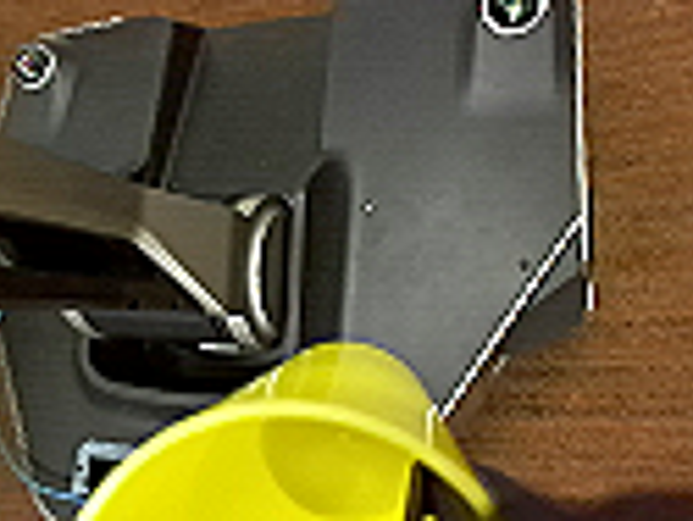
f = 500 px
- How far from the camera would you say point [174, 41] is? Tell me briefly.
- 56.9 cm, roughly.
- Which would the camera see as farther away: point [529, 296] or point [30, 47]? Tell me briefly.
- Looks like point [30, 47].
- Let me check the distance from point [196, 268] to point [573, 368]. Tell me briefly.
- Somewhere around 51.2 cm.
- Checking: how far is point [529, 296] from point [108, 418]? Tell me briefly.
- About 39.6 cm.
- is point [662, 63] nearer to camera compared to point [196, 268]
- No
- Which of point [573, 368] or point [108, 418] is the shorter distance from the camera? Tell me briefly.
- Point [108, 418].
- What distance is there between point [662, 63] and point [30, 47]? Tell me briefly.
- Close to 76.8 cm.
